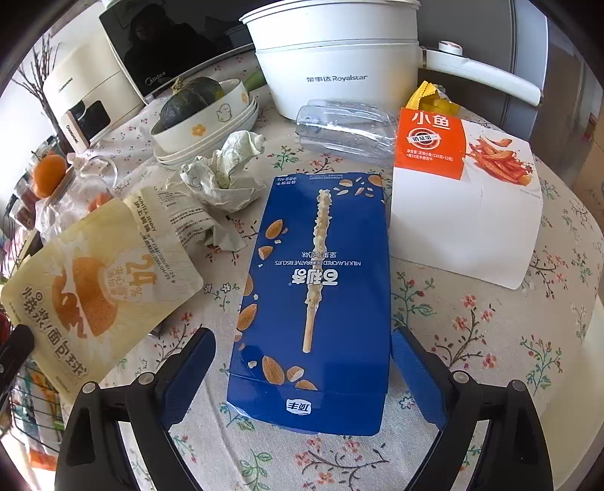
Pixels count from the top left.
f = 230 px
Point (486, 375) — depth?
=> Around 4.1 inches.
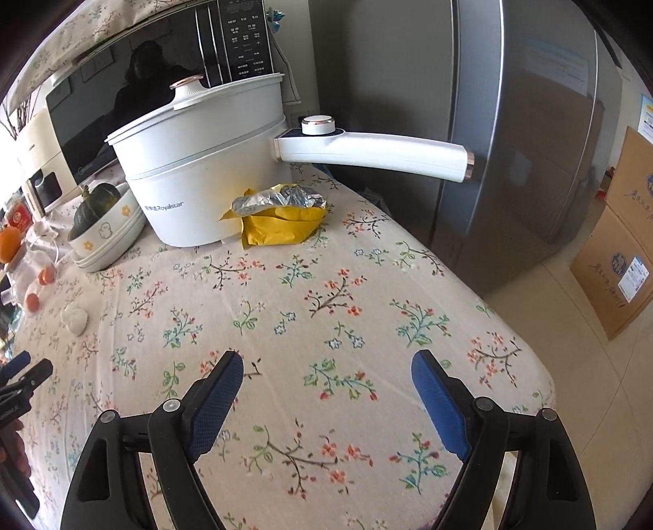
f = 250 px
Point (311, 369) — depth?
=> Around 7.1 inches.
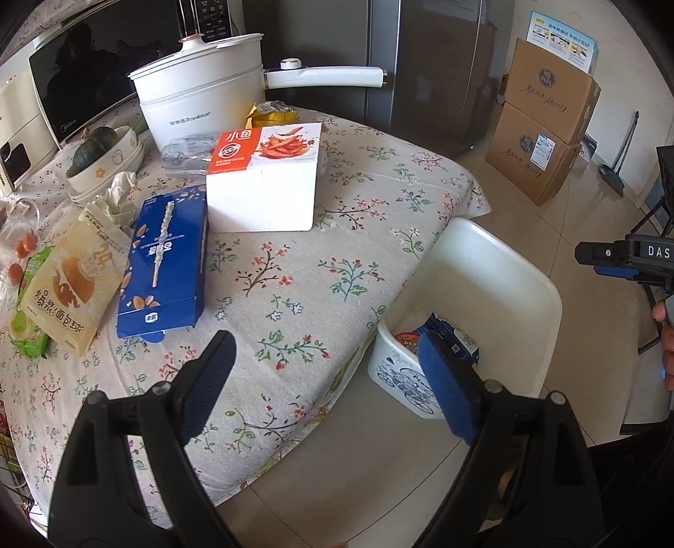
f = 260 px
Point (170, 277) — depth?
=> Around 7.6 inches.
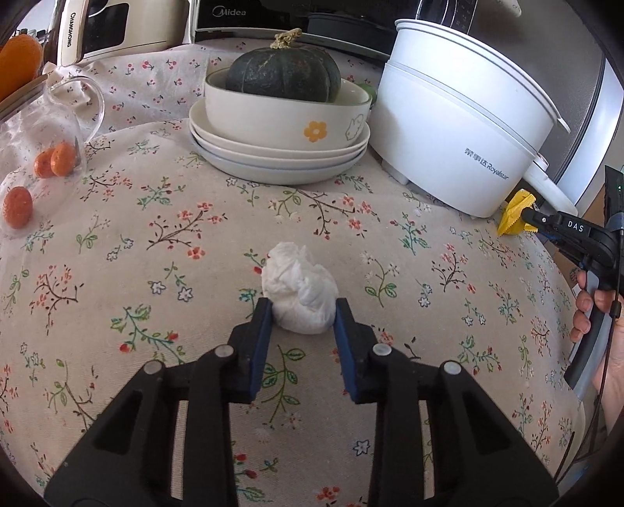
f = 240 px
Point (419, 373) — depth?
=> Around 2.7 inches.
